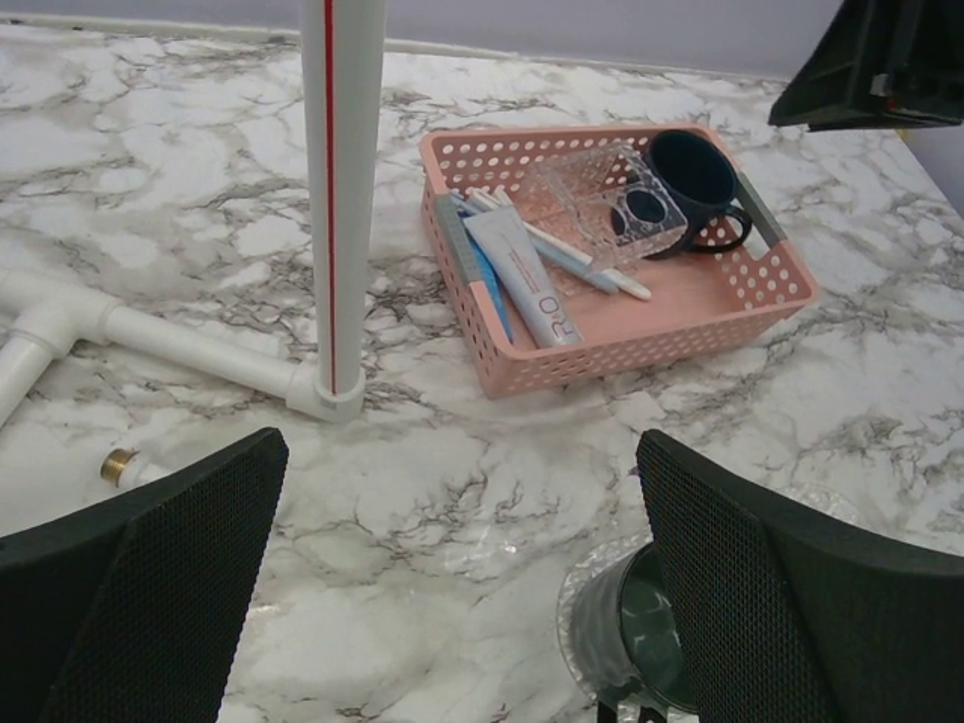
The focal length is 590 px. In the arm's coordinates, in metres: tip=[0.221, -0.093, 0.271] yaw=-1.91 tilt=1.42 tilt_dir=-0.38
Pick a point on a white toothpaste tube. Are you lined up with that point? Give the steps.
White toothpaste tube: at (535, 288)
Spot straight below the gripper: (378, 608)
Gap right in the picture ≈ 0.100 m
Gap up in the picture ≈ 0.239 m
Picture right, in the arm's axes = (cos(yaw), sin(yaw)) = (cos(-1.91), sin(-1.91)) = (-0.333, -0.943)
Picture up, in the arm's axes = (-sin(yaw), cos(yaw)) = (0.943, -0.333)
Move = gap right · picture right + gap up · picture up = 0.100 · (-0.333, -0.943) + 0.239 · (0.943, -0.333) = (0.192, -0.174) m
Goal = tip + move = (0.221, -0.093) + (0.192, -0.174) = (0.413, -0.267) m
Distance to move = √(0.192² + (-0.174)²) = 0.259 m
Lined up (within 0.02 m)? 0.259 ≥ 0.02, so no
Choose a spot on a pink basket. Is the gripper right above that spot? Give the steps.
Pink basket: at (633, 354)
Spot straight below the gripper: (378, 608)
Gap right in the picture ≈ 0.178 m
Gap up in the picture ≈ 0.186 m
Picture right, in the arm's axes = (cos(yaw), sin(yaw)) = (cos(-1.91), sin(-1.91)) = (-0.333, -0.943)
Picture up, in the arm's axes = (-sin(yaw), cos(yaw)) = (0.943, -0.333)
Move = gap right · picture right + gap up · picture up = 0.178 · (-0.333, -0.943) + 0.186 · (0.943, -0.333) = (0.116, -0.230) m
Goal = tip + move = (0.221, -0.093) + (0.116, -0.230) = (0.337, -0.323) m
Distance to move = √(0.116² + (-0.230)²) = 0.258 m
Lined up (within 0.02 m)? 0.258 ≥ 0.02, so no
